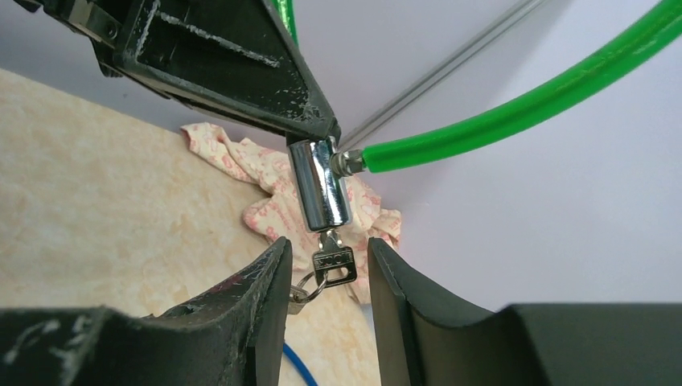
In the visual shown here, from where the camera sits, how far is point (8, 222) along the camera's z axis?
0.36 meters

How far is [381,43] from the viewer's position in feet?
2.38

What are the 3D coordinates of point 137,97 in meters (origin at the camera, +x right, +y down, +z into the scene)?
(-0.361, -0.173, 0.609)

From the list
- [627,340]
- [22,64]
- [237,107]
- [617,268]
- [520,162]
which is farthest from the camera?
[520,162]

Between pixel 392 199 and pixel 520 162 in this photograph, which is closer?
pixel 520 162

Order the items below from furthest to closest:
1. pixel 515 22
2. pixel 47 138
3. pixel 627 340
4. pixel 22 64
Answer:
pixel 515 22, pixel 22 64, pixel 47 138, pixel 627 340

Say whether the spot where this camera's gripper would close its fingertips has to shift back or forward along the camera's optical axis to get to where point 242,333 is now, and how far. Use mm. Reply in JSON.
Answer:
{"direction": "back", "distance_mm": 80}

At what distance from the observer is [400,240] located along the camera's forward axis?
85.3 cm

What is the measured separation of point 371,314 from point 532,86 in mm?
640

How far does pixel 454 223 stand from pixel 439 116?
268 mm

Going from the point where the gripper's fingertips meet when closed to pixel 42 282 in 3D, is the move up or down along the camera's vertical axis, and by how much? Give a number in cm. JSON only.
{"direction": "down", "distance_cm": 6.9}

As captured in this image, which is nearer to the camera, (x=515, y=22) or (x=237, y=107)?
(x=237, y=107)

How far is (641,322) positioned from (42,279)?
1.545 ft

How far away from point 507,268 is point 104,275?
69.5 cm

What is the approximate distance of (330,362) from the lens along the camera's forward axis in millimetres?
632

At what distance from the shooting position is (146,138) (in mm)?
582

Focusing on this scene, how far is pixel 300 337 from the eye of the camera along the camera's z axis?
23.91 inches

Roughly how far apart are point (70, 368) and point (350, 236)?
2.730ft

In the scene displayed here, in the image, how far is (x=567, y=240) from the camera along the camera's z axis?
2.195ft

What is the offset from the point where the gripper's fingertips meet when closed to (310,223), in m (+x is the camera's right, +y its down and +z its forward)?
(-0.009, -0.009, -0.003)

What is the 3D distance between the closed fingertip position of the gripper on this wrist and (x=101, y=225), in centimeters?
41.4

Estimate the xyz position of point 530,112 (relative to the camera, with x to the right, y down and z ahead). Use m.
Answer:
(0.065, -0.029, 0.119)

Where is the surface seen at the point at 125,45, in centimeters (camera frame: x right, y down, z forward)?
(-7.9, -5.5, 12.6)

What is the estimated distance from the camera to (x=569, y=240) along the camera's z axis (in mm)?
667

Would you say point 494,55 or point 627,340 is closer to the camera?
point 627,340

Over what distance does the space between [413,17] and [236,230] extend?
1.792 feet

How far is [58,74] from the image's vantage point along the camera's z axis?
525mm
